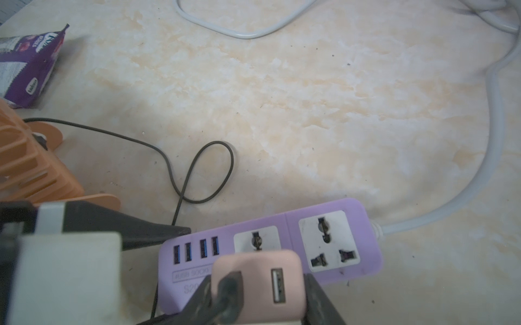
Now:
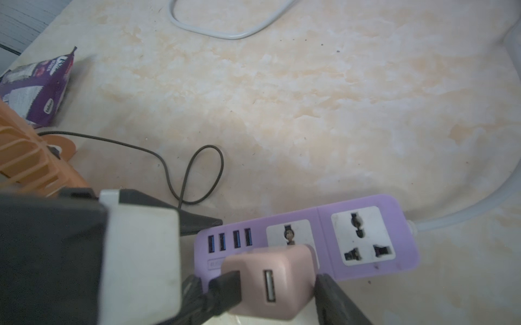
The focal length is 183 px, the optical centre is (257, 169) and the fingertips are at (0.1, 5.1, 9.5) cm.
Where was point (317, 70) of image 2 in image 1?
[328, 80]
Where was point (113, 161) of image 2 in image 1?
[104, 154]
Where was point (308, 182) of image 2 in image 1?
[314, 194]
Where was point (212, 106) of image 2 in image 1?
[217, 105]
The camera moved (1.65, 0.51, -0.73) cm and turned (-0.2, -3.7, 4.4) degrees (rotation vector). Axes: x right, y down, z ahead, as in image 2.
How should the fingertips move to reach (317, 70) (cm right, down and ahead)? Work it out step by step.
Match in image 1: (328, 80)
Lens distortion: small
Without the rotation = (328, 80) rotated by (0.2, 3.7, -4.4) degrees = (335, 71)
Disparity in x = 335 − 317 = 18 px
Pixels from centre = 335 − 257 = 78 px
Depth = (focal length × move right − pixels from centre × move ahead) ÷ disparity = (183 × 1.65 − 78 × (-0.73)) ÷ 18 = (301.95 − (-56.94)) ÷ 18 = 358.89 ÷ 18 = 19.9 cm
Right of the camera ≈ 6.6 cm
Down from the camera ≈ -10.2 cm
From the fingertips = (right, down, depth) − fingertips = (6.6, -10.2, 19.9) − (0.1, 5.1, 9.5) = (6.5, -15.3, 10.4) cm
Would the fingertips close on that exact spot? no
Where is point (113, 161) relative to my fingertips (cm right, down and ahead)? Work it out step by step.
Match in image 1: (104, 154)
Lens distortion: small
Without the rotation = (104, 154) rotated by (0.2, 3.7, -4.4) degrees = (122, 165)
Disparity in x = 122 − 113 = 9 px, too small to triangulate
Depth by eye ≈ 22.1 cm
Right of the camera ≈ -17.6 cm
Down from the camera ≈ -0.9 cm
From the fingertips = (right, down, depth) − fingertips = (-17.6, -0.9, 22.1) − (0.1, 5.1, 9.5) = (-17.7, -6.0, 12.6) cm
Would the fingertips close on that exact spot? no
